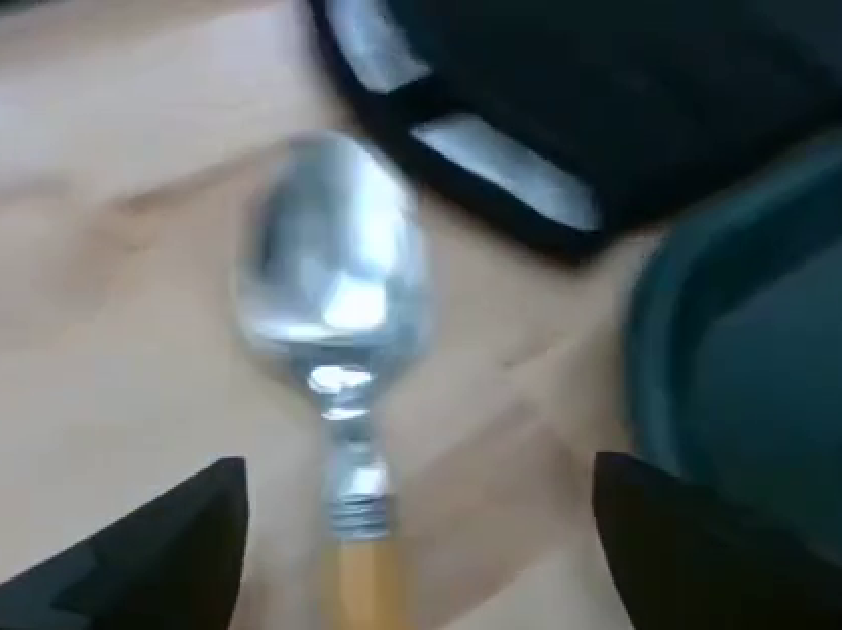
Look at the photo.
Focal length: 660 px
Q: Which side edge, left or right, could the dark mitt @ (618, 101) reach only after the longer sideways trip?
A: Left.
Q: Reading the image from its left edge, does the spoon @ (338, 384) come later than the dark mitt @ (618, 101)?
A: No.
